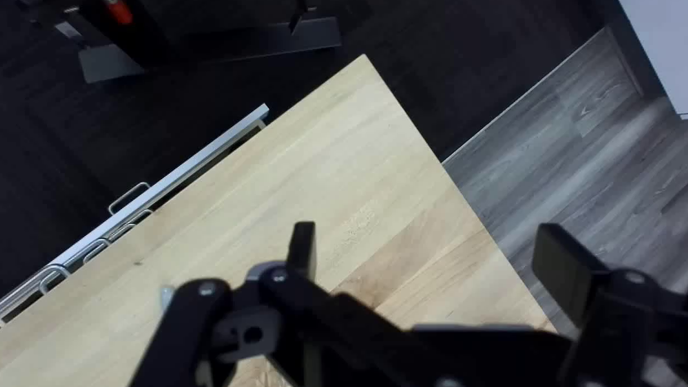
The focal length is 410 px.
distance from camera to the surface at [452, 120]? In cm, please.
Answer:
Roughly 132 cm.
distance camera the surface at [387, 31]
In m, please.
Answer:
Roughly 1.24 m.
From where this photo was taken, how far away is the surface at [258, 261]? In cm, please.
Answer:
Roughly 36 cm.
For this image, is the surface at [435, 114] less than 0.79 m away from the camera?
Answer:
No.
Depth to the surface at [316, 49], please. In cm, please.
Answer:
Roughly 121 cm.
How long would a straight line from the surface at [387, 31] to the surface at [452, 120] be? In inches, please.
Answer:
Roughly 14 in.
